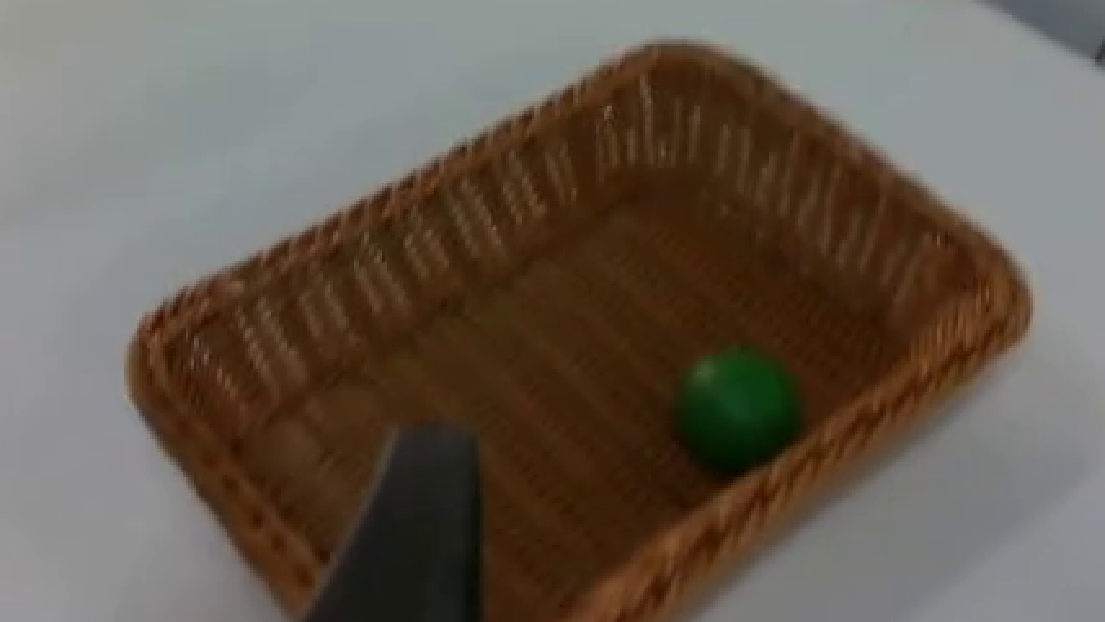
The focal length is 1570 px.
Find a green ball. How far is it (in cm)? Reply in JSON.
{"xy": [739, 401], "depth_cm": 55.1}
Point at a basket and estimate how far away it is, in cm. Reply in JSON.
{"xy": [672, 212], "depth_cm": 66.8}
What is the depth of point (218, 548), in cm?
55.1
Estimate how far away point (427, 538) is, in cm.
9.5
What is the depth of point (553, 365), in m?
0.606
